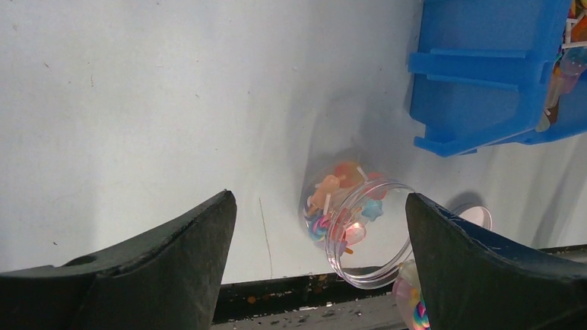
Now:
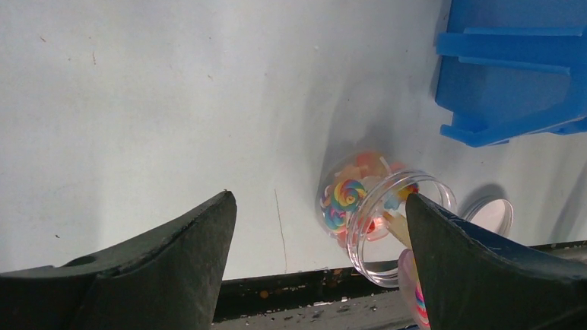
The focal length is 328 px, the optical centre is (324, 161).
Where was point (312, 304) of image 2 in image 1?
[298, 309]
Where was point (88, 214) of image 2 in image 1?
[84, 223]
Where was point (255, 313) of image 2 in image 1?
[242, 317]
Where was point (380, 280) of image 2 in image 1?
[360, 283]
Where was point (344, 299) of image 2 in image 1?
[328, 304]
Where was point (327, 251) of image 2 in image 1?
[311, 257]
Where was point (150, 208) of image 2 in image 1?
[141, 217]
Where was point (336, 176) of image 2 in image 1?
[316, 187]
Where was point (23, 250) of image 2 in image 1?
[23, 257]
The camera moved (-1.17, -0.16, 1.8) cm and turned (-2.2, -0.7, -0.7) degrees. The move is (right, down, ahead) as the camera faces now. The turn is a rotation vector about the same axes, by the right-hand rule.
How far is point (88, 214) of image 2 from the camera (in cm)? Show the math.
Match in image 1: (84, 223)
Lens distortion: small
With the camera's turn undone = (84, 223) rotated by (2.2, 0.7, 0.7) degrees = (91, 207)
Disparity in y = 207 - 214 = -7 px, too small to triangulate
Depth ≈ 18.2 cm
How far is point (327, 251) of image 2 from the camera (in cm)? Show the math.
Match in image 1: (311, 257)
Lens distortion: small
With the camera's turn undone = (311, 257) rotated by (2.2, 0.7, 0.7) degrees = (314, 243)
Disparity in x = 314 - 327 = -13 px
Pixels from centre = 314 - 324 = -10 px
Depth = (focal length × move right - pixels from centre × move ahead) / disparity = (328 × (-1.17) - (-10) × 1.8) / (-13) = (-383.76 - (-18)) / (-13) = -365.76 / (-13) = 28.1 cm
